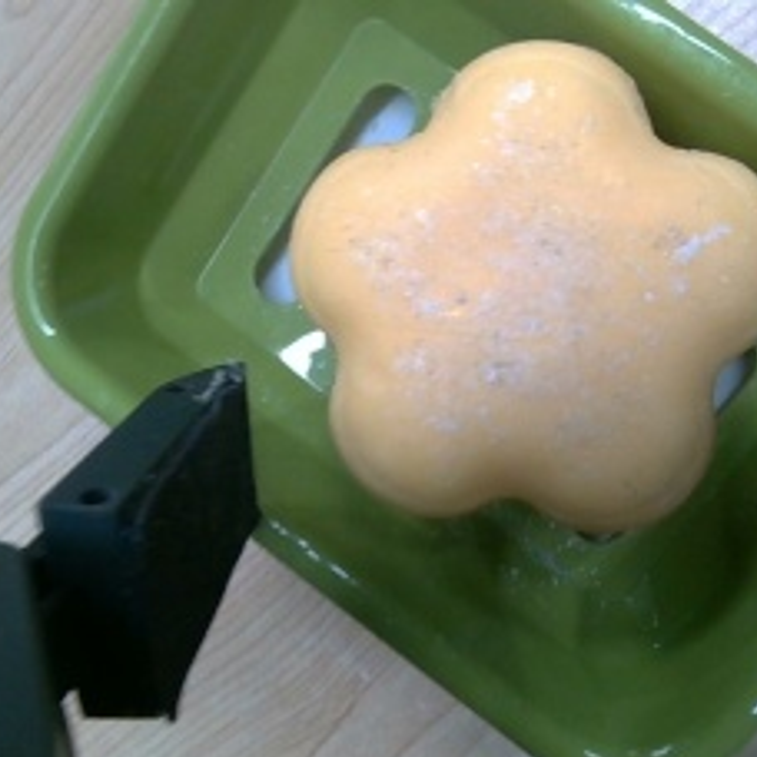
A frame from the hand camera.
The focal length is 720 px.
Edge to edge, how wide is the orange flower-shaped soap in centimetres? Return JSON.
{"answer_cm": 4.8}
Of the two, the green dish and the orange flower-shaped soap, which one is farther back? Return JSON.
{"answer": "green dish"}
